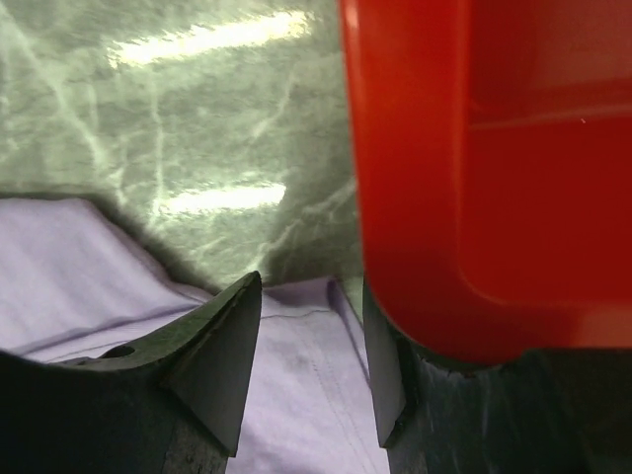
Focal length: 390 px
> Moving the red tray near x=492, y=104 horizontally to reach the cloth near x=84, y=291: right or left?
left
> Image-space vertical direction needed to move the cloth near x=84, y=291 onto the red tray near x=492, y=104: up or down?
up
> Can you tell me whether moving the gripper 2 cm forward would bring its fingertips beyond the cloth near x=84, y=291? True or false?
true
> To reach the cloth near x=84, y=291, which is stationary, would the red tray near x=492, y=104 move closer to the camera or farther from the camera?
farther
